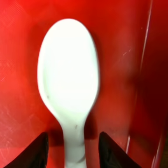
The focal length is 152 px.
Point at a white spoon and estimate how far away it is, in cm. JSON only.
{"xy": [68, 70], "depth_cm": 8.3}
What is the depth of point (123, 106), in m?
0.10
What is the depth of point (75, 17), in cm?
8.5
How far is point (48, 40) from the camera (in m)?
0.08
